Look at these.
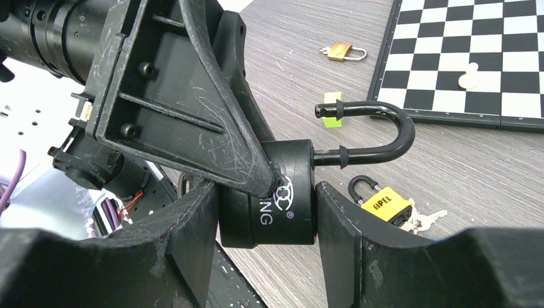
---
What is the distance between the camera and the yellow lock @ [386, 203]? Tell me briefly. Around 310 millimeters.
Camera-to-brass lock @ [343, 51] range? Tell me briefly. Depth: 484 millimeters.
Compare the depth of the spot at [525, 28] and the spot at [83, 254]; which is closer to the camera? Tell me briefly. The spot at [83, 254] is the nearer one.
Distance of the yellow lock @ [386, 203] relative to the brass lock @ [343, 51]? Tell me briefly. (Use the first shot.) My estimate is 292 millimeters.
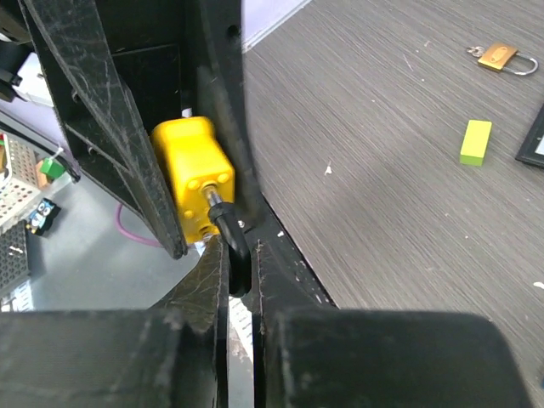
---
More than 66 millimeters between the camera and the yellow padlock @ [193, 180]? Yes
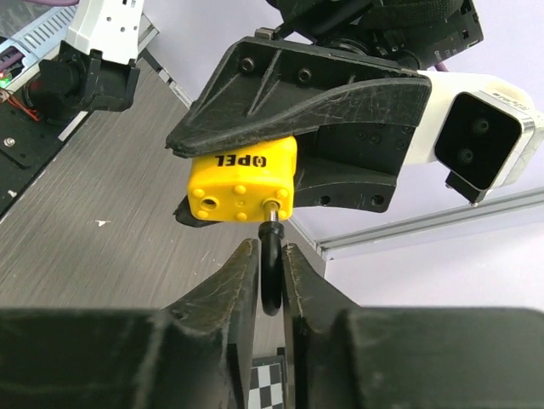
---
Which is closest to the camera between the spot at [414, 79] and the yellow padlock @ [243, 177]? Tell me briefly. That would be the yellow padlock @ [243, 177].
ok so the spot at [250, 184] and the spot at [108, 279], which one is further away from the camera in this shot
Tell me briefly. That's the spot at [108, 279].
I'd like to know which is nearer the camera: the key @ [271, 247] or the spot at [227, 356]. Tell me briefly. I'd say the spot at [227, 356].
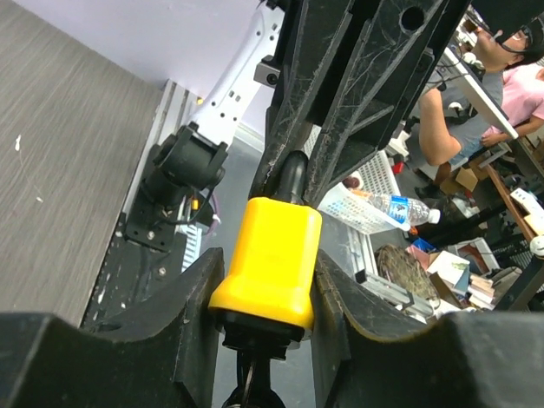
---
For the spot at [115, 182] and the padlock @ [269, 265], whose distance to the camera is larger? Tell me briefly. The spot at [115, 182].
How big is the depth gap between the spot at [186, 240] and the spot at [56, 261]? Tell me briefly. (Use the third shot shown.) Approximately 188 millimeters.
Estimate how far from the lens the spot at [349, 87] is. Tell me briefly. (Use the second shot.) 584 millimeters or so.
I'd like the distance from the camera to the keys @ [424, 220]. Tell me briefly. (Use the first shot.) 310 millimeters or so.
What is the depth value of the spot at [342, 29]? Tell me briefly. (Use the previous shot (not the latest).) 256 millimeters, roughly.
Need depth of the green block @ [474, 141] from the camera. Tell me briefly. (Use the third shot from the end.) Approximately 456 millimeters.
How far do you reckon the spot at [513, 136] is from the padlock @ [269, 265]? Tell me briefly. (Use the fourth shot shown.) Around 998 millimeters, point to point.
